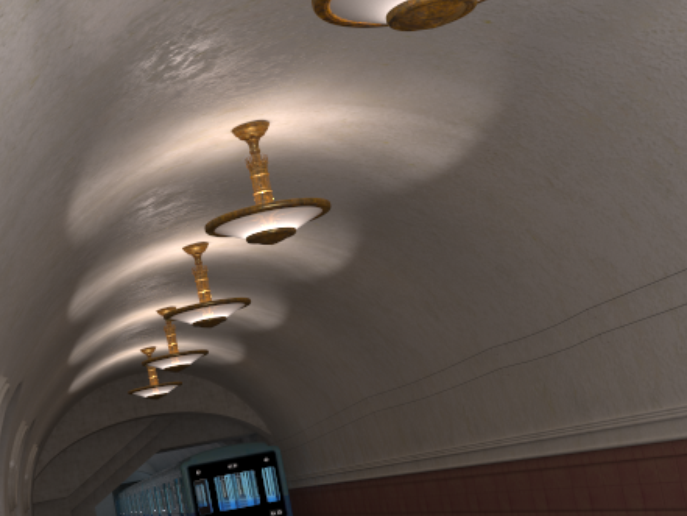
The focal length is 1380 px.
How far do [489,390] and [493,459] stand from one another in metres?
0.94

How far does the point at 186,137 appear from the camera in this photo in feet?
35.0

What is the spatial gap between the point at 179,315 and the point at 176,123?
5.46 meters

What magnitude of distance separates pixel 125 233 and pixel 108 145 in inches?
151

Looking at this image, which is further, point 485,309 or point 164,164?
point 485,309

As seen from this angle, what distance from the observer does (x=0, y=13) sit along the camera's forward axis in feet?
17.8

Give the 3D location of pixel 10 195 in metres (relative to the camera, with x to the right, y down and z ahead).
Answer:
(-1.94, -0.37, 7.95)

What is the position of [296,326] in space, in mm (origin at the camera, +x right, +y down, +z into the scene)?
(-691, 1011, 20385)

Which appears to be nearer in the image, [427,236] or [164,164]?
[164,164]

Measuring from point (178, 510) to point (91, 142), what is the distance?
23.3 meters

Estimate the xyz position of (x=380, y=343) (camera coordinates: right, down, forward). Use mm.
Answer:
(481, 1120, 18100)

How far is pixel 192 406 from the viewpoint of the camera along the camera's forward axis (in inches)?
1167

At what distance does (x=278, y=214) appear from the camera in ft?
34.6

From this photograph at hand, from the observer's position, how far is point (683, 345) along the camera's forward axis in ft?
35.1

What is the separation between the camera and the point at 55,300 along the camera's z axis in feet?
44.2

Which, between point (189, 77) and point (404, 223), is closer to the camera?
point (189, 77)

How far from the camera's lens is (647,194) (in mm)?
9997

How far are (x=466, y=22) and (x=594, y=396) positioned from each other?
4759mm

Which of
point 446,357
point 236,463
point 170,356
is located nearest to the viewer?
point 446,357

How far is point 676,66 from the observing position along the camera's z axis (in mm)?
8505

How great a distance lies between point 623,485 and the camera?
12288mm

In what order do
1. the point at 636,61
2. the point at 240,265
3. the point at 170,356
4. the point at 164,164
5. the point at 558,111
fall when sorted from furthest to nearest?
1. the point at 170,356
2. the point at 240,265
3. the point at 164,164
4. the point at 558,111
5. the point at 636,61

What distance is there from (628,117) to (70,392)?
691 inches
